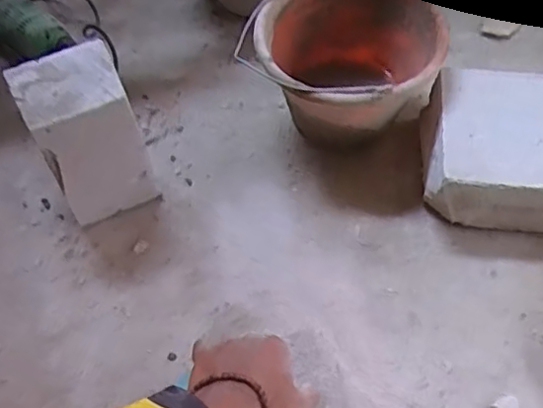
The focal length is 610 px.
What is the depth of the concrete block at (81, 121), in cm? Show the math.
Edges: (53, 53), (119, 212)
Real size ≈ 22.0 cm
Size in the image = √((119 - 53)² + (212 - 53)²) = 172 px
Depth = focal length × real size / size in the image = 610 × 22.0 / 172 = 78.0 cm
